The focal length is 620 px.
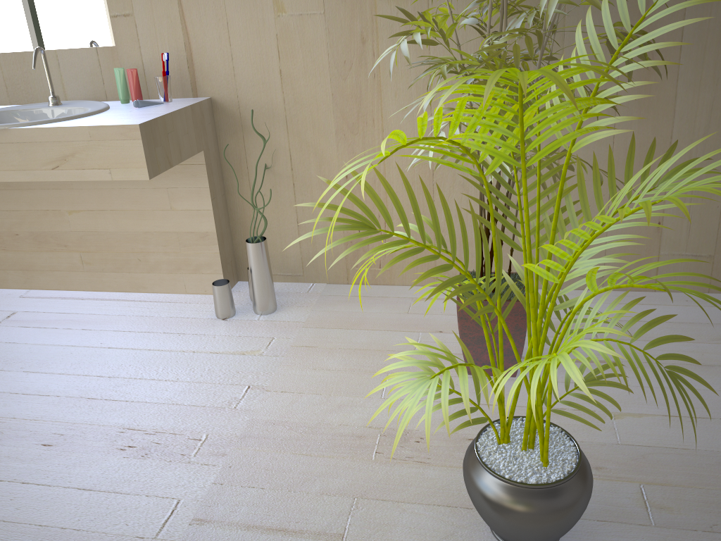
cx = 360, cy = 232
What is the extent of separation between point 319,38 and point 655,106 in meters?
1.17

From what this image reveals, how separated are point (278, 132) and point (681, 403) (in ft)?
5.29

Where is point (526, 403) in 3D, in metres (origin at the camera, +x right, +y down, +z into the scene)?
(0.46, 0.47, 1.74)

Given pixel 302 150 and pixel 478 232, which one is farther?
pixel 302 150

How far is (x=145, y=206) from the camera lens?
8.05ft

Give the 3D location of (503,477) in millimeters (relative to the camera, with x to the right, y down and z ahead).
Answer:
(274, 467, 1193)

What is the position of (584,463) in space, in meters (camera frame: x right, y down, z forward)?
(0.45, 0.46, 1.24)

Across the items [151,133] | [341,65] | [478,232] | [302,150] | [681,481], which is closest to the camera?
[478,232]

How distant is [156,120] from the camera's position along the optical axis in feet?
6.55

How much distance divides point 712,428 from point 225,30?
199cm

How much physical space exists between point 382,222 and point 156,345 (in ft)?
3.09

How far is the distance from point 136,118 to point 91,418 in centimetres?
93

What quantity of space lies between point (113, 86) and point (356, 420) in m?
1.62

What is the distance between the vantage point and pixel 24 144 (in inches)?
78.7

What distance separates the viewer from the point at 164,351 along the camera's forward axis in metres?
2.14

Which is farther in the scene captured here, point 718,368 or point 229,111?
point 229,111

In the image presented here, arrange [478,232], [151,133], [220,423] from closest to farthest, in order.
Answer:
[478,232]
[220,423]
[151,133]

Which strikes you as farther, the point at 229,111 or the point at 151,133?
the point at 229,111

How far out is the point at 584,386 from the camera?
816 millimetres

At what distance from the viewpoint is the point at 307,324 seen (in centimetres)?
225

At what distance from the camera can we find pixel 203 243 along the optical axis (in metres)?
2.46

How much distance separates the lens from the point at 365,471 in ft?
5.01

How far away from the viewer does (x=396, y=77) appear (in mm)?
2217
